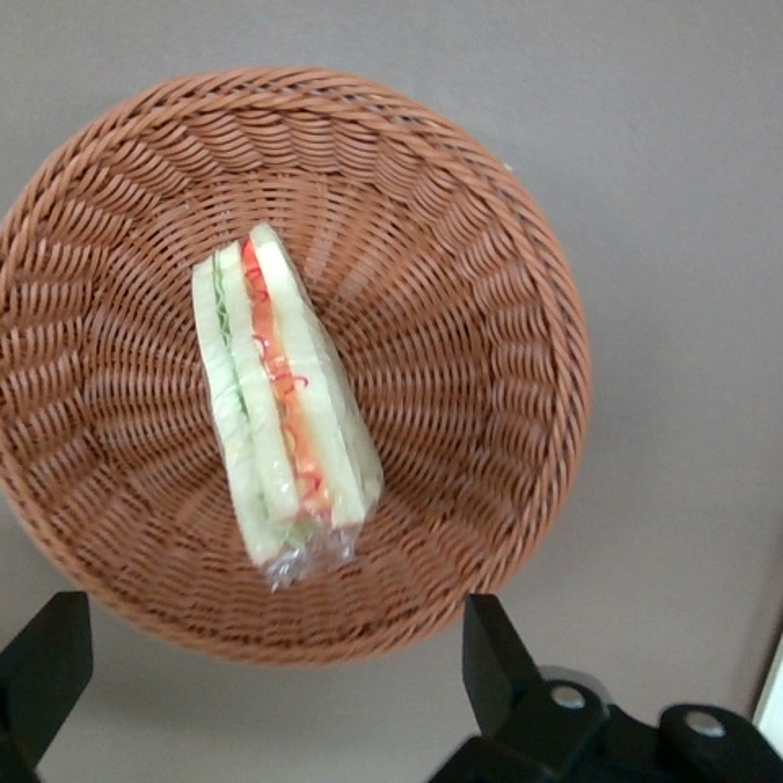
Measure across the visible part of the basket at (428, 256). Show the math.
Real span: about 28.8 cm
Edge pixels: (279, 69), (279, 663)
Span in the image = 663 - 69 = 594 px
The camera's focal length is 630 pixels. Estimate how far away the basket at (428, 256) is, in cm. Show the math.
Distance from the camera = focal length * real span / span in the image = 630 * 28.8 / 594 = 30.5 cm
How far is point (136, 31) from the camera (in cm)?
30.4
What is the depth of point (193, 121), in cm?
27.1
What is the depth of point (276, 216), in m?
0.315
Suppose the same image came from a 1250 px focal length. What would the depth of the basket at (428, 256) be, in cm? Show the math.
Distance from the camera = focal length * real span / span in the image = 1250 * 28.8 / 594 = 60.6 cm
